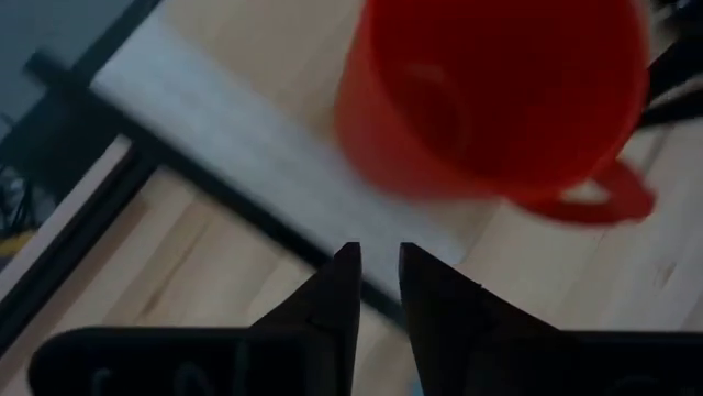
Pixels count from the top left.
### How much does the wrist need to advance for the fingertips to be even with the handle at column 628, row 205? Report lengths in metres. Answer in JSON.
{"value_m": 0.014}

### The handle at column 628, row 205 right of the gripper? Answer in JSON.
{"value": true}

